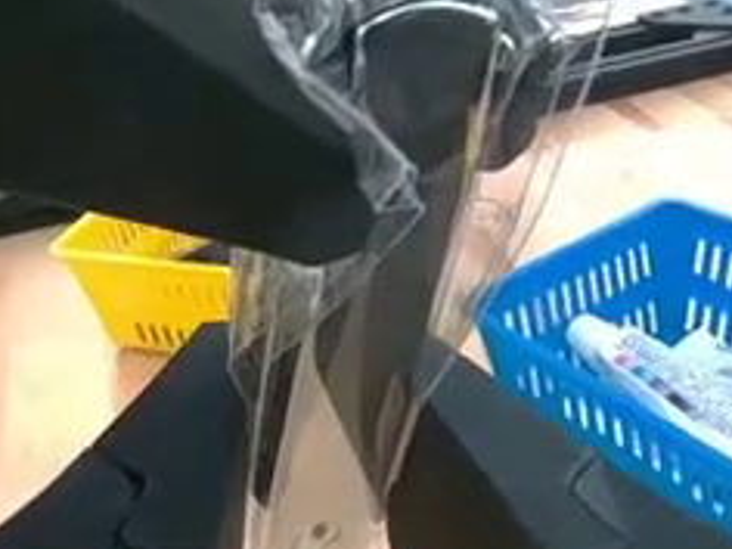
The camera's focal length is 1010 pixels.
The 3D distance between point (730, 448) and point (252, 327) comes to 10.9 inches.
Between point (491, 234) and point (69, 401), the lens is nearest to point (491, 234).
Measured from the camera, point (252, 327) is 3.1 inches away.
When point (299, 134) and point (643, 1) are compared by distance to the camera, the closer is point (299, 134).
As far as I can tell, point (730, 448) is 12.8 inches from the camera.
The scene depth at point (435, 82) is 2.6 inches.
From point (491, 234) to point (69, 401) it is 15.1 inches.
